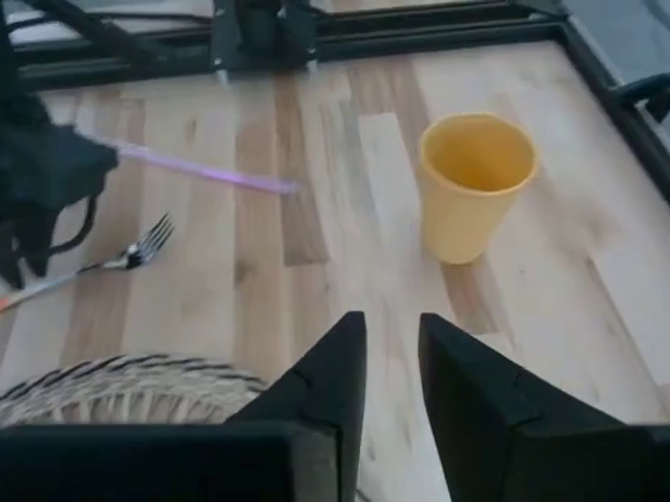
The estimated depth of the spot at pixel (263, 201) from the camera is 0.423 m.
The spot at pixel (244, 190) lies at roughly 0.432 m from the camera.
Seen from the camera, the fork at (57, 280) lies at a depth of 0.385 m.
Going straight from the spot at pixel (70, 366) to the fork at (57, 280) covers 0.084 m.
The spot at pixel (514, 340) sits 0.334 m from the camera.
Between the spot at pixel (48, 219) and the spot at pixel (161, 248), the greater distance from the camera belongs to the spot at pixel (161, 248).
The vector from the spot at pixel (244, 190) to the spot at pixel (614, 158) has a length of 0.360 m.
Looking at the spot at pixel (70, 366) and the spot at pixel (614, 158), the one further back is the spot at pixel (614, 158).
